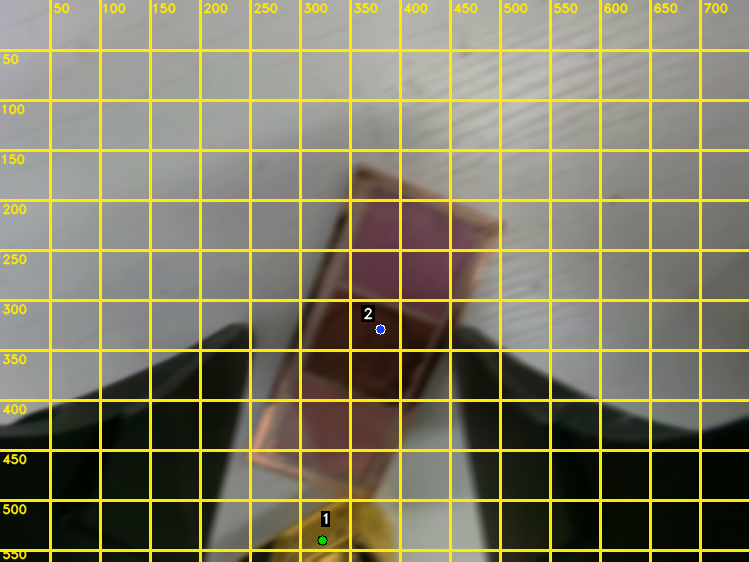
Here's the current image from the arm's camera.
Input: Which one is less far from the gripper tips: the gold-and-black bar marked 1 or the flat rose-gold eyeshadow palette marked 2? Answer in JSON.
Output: {"result": "flat rose-gold eyeshadow palette"}
